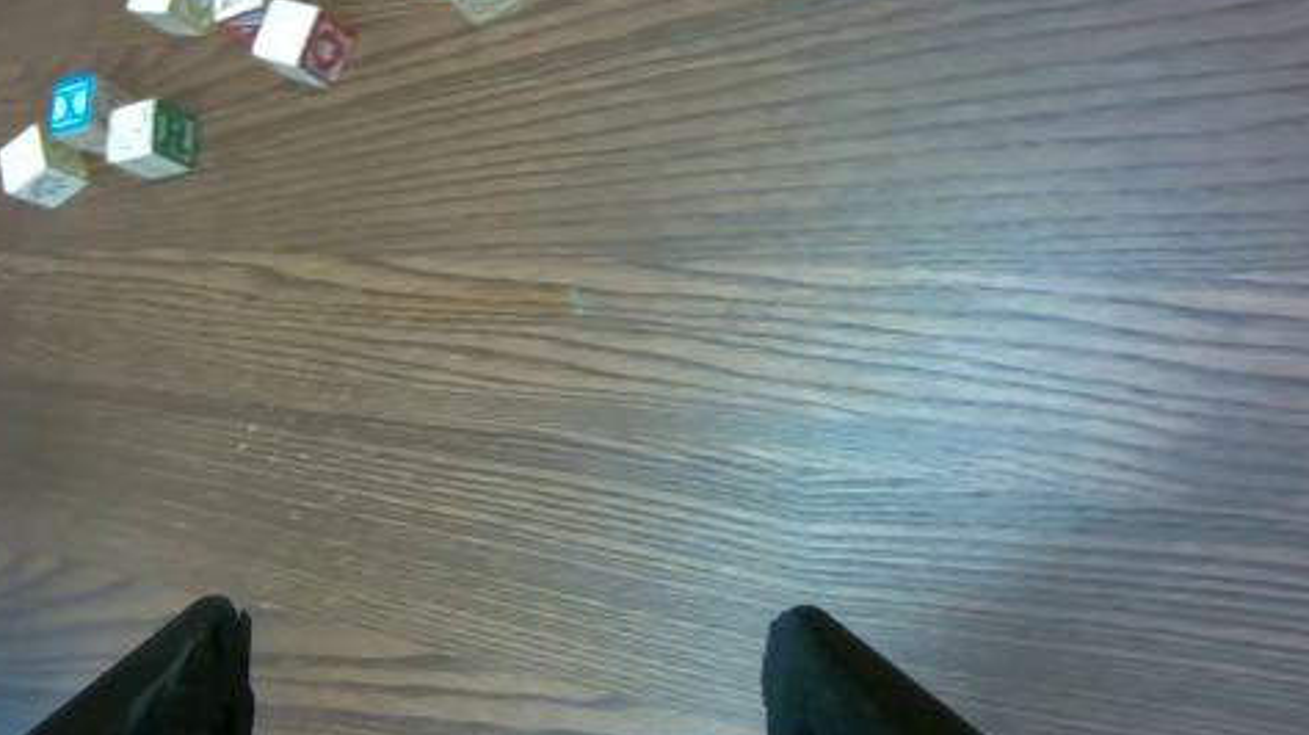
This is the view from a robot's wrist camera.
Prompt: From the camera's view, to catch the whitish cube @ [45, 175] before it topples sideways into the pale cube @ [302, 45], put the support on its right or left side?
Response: right

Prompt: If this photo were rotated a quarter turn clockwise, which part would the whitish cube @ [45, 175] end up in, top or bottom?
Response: top

